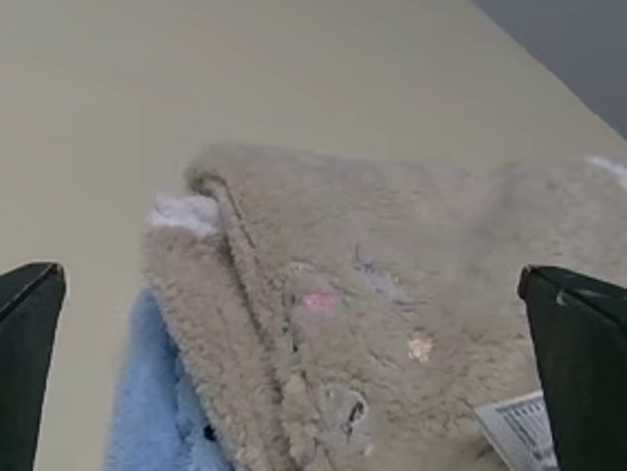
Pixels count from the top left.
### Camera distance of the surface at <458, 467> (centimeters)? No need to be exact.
14 centimeters

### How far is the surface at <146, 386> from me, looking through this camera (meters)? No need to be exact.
0.20 meters

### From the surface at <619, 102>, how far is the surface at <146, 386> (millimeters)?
1346 millimeters

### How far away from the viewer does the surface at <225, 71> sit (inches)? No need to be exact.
20 inches

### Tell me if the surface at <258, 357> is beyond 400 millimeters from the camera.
no

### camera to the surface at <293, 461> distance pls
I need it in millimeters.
150 millimeters

